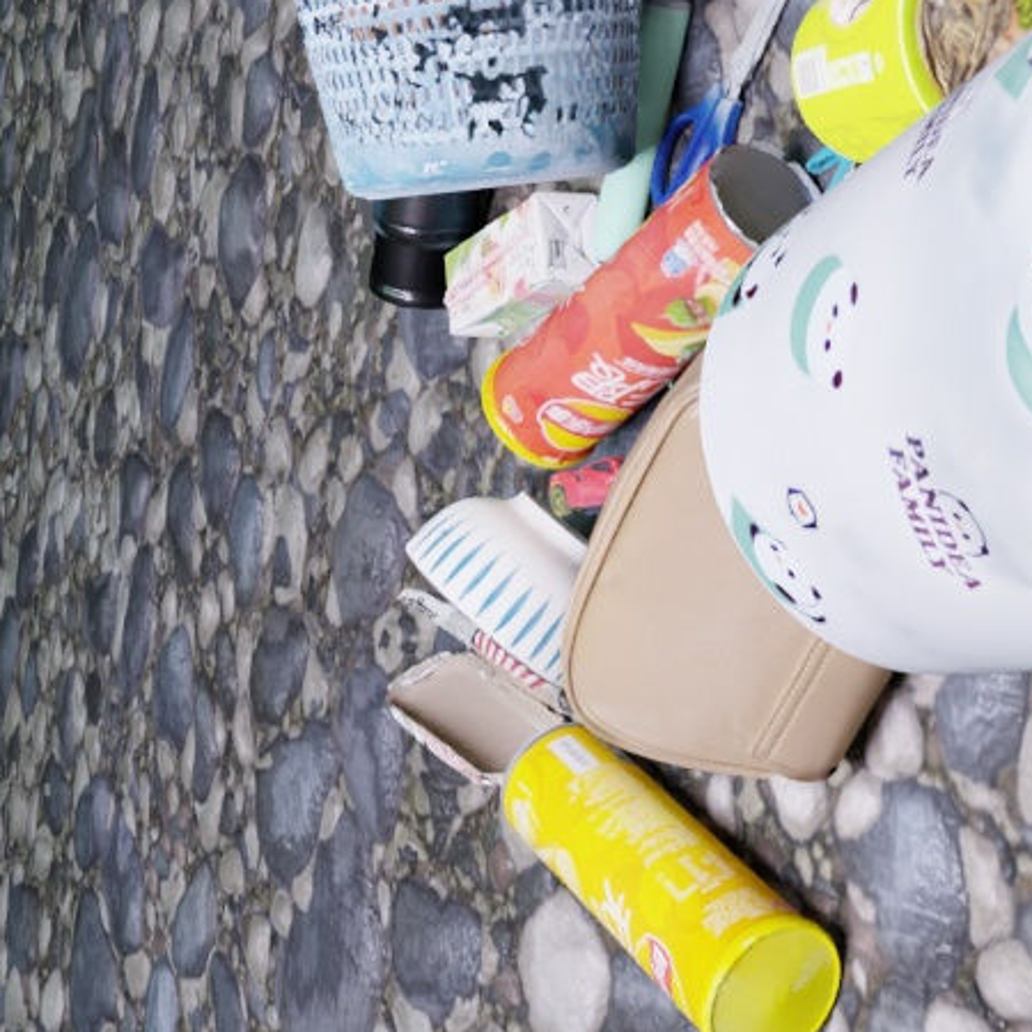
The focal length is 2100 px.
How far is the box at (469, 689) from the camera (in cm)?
118.6
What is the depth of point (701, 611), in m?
0.864
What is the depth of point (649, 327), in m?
1.012
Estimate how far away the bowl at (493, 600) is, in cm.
111.8
